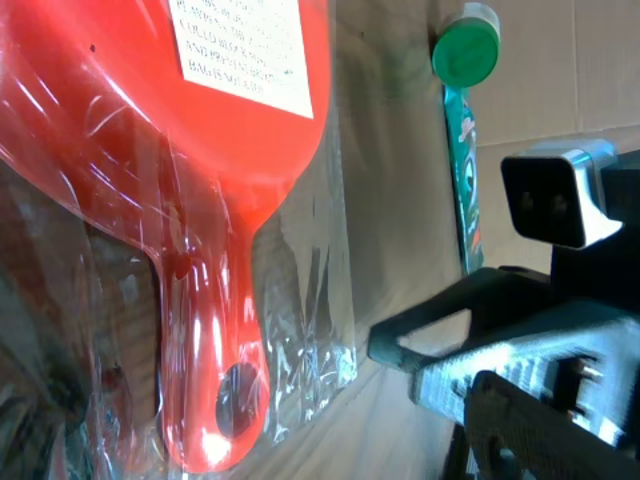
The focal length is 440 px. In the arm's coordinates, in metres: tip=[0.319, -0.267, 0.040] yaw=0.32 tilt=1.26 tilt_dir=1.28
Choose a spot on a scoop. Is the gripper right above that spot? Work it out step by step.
Scoop: at (170, 159)
Going straight down, the gripper lands at: (154, 399)
Offset right in the picture ≈ -0.022 m (as if seen from straight overhead; perspective puts the point's pixel right of the landing spot)
Offset up in the picture ≈ 0.057 m
Picture right, in the arm's axes = (cos(yaw), sin(yaw)) = (cos(0.32), sin(0.32)) = (0.949, 0.315)
Picture up, in the arm's axes = (-sin(yaw), cos(yaw)) = (-0.315, 0.949)
Move = offset right × picture right + offset up × picture up = -0.022 × (0.949, 0.315) + 0.057 × (-0.315, 0.949) = (-0.039, 0.047) m
New position = tip + move = (0.319, -0.267) + (-0.039, 0.047) = (0.280, -0.220) m
Distance to move = √((-0.039)² + 0.047²) = 0.061 m
Lined up (within 0.02 m)? 0.061 ≥ 0.02, so no
